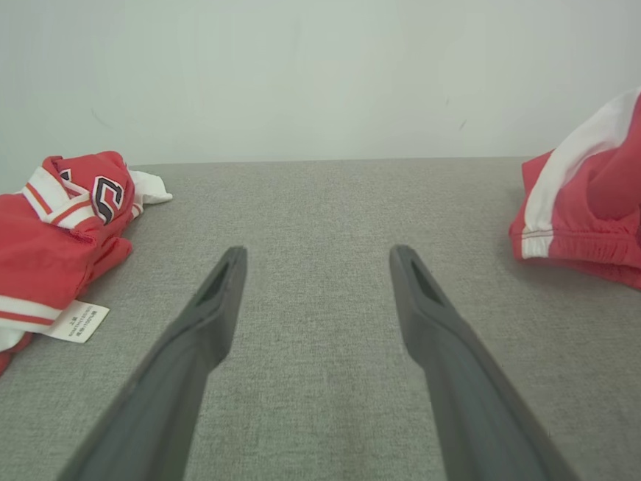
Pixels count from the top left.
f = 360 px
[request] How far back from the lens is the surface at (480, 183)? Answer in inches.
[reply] 14.1 in
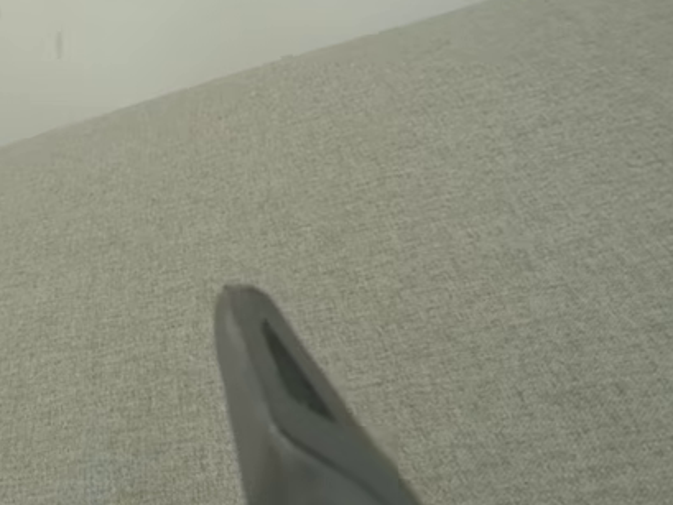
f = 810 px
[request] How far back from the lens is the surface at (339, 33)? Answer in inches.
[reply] 23.8 in
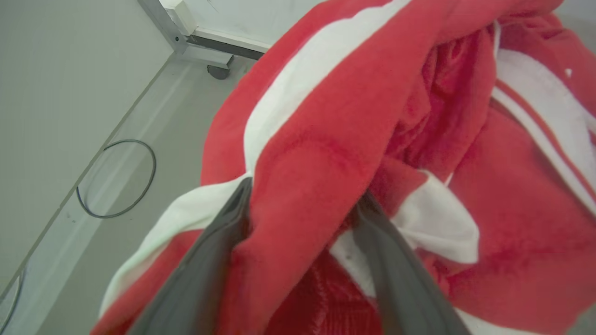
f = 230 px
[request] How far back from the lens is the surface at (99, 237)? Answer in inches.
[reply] 20.6 in
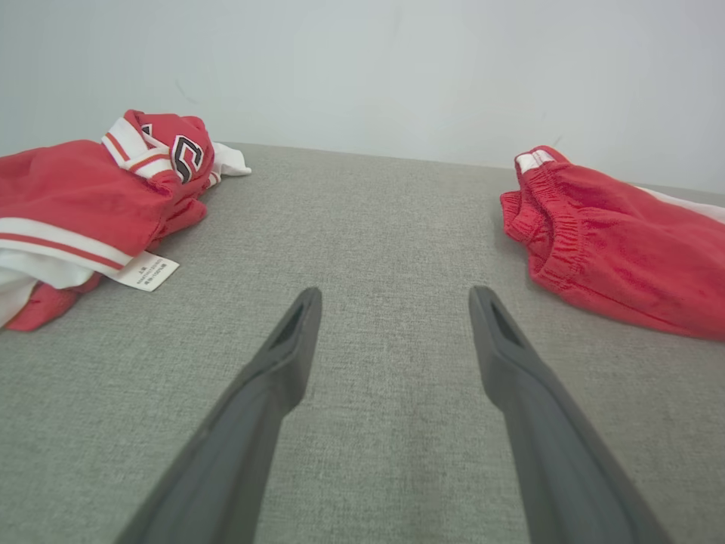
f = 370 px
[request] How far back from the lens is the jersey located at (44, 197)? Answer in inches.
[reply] 8.3 in
